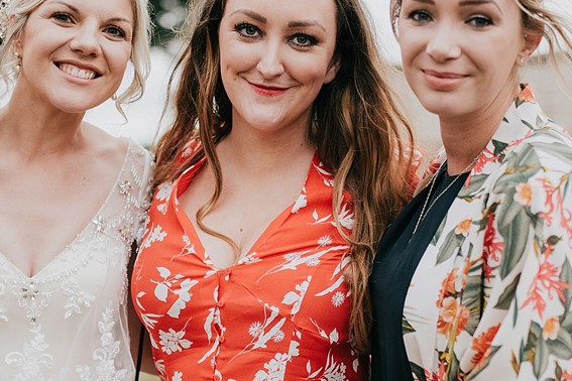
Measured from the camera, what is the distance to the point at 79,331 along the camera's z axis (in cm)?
248

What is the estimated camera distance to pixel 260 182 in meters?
2.83

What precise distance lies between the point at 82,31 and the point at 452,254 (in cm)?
134

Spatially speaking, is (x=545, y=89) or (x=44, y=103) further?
(x=545, y=89)

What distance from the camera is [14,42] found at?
109 inches

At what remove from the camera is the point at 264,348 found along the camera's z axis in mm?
2436

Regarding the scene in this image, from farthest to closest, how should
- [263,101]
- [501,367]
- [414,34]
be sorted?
[263,101] → [414,34] → [501,367]

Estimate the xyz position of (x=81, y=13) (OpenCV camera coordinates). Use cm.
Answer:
(-63, -55, 268)

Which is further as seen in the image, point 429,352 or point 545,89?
point 545,89

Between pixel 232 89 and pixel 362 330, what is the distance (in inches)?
33.4

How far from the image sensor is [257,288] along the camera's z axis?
96.8 inches

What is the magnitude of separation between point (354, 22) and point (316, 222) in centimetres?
68

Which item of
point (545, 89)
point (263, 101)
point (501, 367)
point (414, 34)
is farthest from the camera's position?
point (545, 89)

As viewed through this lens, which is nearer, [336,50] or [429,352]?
[429,352]

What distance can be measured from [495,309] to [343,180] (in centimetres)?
94

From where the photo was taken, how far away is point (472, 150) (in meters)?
2.30

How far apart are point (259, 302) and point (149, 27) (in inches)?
44.1

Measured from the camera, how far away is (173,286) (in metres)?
2.52

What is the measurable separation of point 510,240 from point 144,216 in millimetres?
1383

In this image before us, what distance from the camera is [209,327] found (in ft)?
8.09

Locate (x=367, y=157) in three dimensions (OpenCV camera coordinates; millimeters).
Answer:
(251, -101, 2799)

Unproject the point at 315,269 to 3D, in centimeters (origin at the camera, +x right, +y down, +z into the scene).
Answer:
(8, 23, 250)

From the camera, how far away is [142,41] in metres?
2.93
